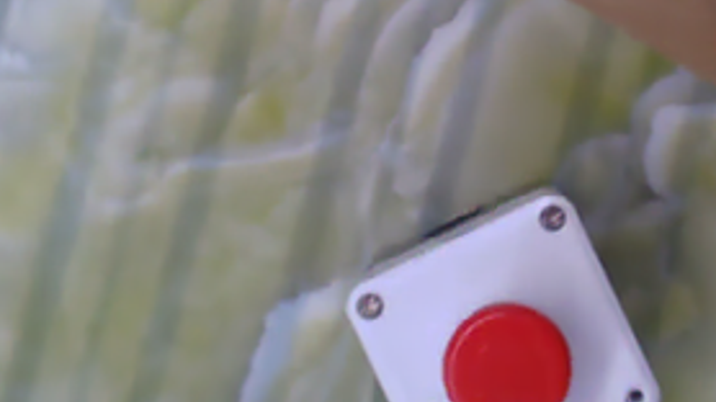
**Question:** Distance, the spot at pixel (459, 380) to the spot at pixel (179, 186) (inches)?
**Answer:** 5.6 inches

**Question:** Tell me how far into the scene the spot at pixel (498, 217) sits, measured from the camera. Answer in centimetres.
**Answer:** 33.3 centimetres

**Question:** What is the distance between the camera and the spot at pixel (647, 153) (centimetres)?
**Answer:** 39.1 centimetres

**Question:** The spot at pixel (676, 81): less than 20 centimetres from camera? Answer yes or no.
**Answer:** No

